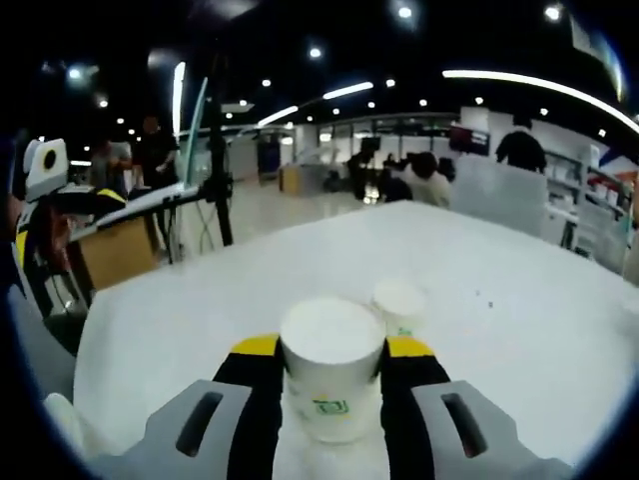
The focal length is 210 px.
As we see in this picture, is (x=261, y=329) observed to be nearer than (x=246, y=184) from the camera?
Yes

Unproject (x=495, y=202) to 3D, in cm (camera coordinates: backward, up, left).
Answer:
(-66.6, 16.8, -69.2)

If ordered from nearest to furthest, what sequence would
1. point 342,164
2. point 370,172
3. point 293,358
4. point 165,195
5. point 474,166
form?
point 293,358 < point 165,195 < point 474,166 < point 370,172 < point 342,164

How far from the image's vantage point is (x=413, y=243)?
1.589 ft

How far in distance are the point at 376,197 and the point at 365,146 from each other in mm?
1211

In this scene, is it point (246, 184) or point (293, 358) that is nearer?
point (293, 358)

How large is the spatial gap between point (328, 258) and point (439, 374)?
0.353 meters

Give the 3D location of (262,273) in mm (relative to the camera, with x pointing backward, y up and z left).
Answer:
(-360, -54, 119)

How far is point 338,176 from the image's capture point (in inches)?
206.20

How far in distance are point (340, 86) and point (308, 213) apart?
3073 mm

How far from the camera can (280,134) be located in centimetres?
503.4

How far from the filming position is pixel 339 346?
8.3 cm

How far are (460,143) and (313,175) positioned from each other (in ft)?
11.903

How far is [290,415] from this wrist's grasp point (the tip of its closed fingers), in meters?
0.104

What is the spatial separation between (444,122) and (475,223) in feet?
16.273

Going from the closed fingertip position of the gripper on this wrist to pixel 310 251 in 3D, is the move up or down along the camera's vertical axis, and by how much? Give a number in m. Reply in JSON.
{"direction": "up", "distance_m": 0.038}

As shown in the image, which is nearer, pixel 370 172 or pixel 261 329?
pixel 261 329

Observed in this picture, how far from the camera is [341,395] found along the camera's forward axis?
8.2cm

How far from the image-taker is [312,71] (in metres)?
3.134

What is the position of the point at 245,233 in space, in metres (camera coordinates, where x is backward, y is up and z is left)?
(-2.978, 0.143, 1.250)

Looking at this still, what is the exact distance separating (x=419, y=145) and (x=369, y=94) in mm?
1879

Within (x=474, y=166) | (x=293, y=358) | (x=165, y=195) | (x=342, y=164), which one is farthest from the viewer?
(x=342, y=164)

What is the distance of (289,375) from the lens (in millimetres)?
90

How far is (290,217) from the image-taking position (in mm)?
3587

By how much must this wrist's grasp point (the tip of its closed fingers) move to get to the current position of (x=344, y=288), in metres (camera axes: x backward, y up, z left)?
(-0.193, -0.015, -0.013)

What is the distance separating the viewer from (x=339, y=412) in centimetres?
8.8

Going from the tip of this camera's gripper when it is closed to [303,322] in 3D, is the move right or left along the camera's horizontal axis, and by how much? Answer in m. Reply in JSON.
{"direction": "left", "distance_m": 0.024}
